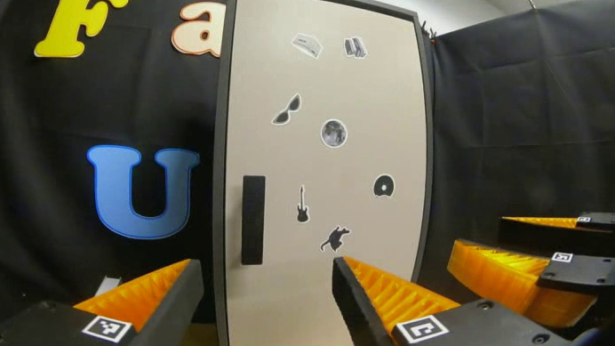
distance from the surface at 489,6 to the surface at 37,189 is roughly 345.6 centimeters
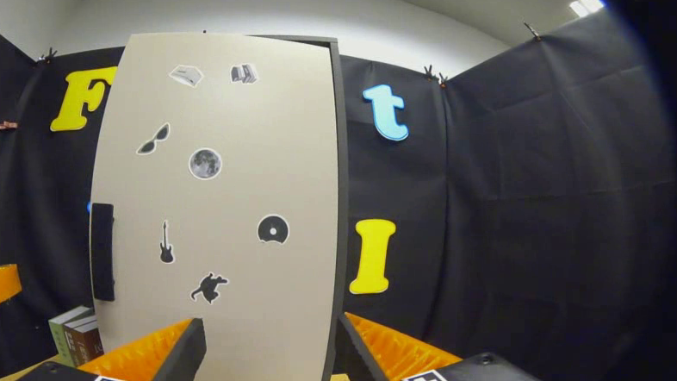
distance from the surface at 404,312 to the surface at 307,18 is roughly 143.7 centimeters
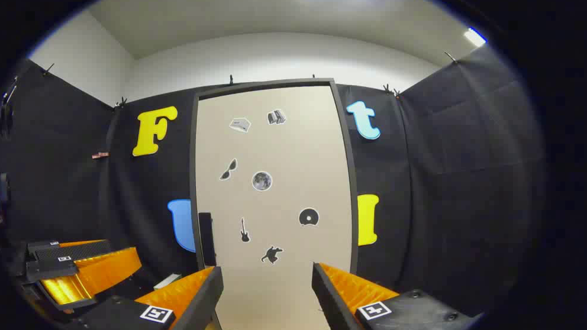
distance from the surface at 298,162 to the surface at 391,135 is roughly 80.5 centimeters
